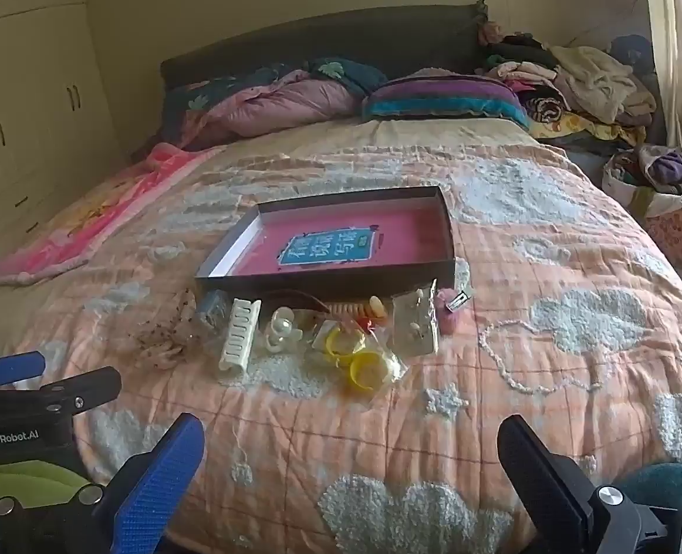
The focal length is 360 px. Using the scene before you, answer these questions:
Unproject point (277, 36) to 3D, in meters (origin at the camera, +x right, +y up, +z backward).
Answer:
(-0.407, 1.553, -1.913)

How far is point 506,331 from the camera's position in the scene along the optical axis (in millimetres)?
315

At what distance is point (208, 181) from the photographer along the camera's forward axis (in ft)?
2.994

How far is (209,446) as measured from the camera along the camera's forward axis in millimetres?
271

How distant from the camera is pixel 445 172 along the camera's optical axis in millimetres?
696

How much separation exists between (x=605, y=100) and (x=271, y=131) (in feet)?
5.076

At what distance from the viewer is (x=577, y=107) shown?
4.344ft

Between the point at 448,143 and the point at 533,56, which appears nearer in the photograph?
the point at 448,143

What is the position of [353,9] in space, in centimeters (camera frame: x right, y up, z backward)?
(6.5, 177.1, -188.9)

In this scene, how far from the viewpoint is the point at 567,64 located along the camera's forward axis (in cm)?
134.0

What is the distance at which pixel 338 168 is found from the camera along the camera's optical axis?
0.804 metres

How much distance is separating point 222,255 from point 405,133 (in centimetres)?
80.1

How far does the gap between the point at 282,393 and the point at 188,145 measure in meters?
1.481

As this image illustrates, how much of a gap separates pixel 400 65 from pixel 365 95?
28.22 inches

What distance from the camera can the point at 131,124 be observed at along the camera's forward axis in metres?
2.464

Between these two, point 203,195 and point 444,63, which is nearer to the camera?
point 203,195

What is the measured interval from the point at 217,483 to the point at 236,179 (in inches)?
29.56

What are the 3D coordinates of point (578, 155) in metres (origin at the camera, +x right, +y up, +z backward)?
(1.105, 0.612, -1.368)

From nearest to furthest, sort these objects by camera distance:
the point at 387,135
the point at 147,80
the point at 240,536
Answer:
the point at 240,536 < the point at 387,135 < the point at 147,80

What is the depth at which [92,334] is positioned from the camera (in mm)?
425

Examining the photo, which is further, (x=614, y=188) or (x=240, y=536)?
(x=614, y=188)

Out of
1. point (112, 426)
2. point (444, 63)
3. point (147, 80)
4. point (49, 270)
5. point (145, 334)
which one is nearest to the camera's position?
point (112, 426)

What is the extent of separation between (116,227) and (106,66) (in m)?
2.541
